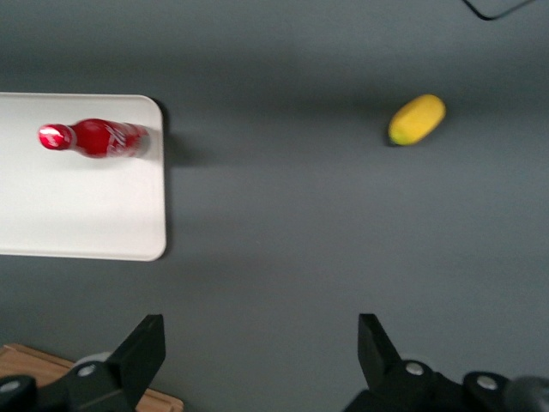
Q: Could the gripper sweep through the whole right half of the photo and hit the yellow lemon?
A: Yes.
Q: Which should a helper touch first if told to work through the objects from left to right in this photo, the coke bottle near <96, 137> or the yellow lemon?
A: The coke bottle.
